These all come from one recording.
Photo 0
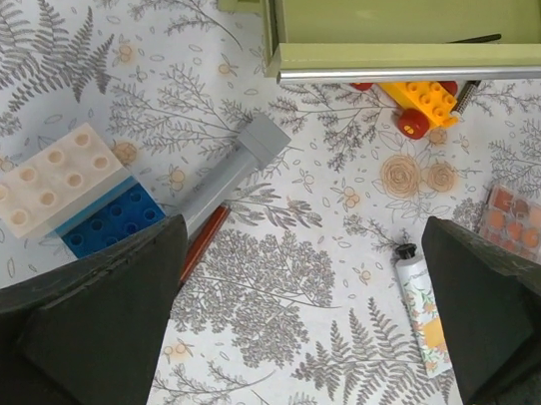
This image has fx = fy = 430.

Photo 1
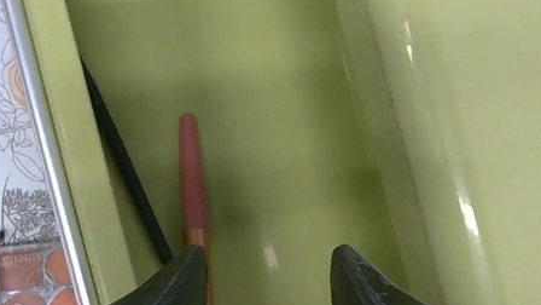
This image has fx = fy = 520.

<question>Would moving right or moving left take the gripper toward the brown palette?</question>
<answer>left</answer>
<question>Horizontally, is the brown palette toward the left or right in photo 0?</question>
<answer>right</answer>
